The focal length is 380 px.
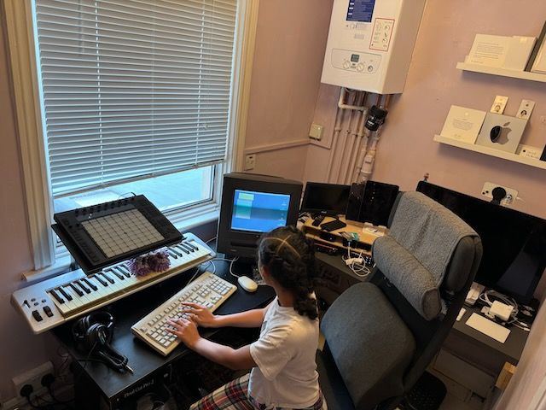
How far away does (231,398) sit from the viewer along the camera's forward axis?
1304 millimetres

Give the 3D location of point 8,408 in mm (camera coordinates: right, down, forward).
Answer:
(-1084, 833, 1544)

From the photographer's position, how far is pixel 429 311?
3.51 ft

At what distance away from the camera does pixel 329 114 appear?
2.48 m

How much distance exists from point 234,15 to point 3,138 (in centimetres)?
114

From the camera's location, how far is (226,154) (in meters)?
2.11

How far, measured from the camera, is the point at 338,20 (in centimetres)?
204

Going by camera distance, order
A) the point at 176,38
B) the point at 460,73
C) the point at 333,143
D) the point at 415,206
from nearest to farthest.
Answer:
1. the point at 415,206
2. the point at 176,38
3. the point at 460,73
4. the point at 333,143

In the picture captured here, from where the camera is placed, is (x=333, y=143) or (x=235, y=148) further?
(x=333, y=143)

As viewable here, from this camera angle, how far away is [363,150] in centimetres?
238

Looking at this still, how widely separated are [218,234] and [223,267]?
0.52 feet

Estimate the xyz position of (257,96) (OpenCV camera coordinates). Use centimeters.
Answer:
(-9, -59, 207)

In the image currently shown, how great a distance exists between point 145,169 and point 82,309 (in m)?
0.72

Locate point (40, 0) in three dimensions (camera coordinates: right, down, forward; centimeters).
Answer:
(-75, -66, 122)

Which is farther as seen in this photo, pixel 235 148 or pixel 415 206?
pixel 235 148

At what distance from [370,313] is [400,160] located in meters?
1.25

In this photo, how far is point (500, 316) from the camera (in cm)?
171

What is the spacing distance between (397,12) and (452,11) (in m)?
0.33

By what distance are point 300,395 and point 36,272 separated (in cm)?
108

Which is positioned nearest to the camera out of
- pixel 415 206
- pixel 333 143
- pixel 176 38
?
pixel 415 206

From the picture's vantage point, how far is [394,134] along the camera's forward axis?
2268mm

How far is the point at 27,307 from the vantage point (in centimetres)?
125

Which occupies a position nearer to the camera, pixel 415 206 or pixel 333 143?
pixel 415 206
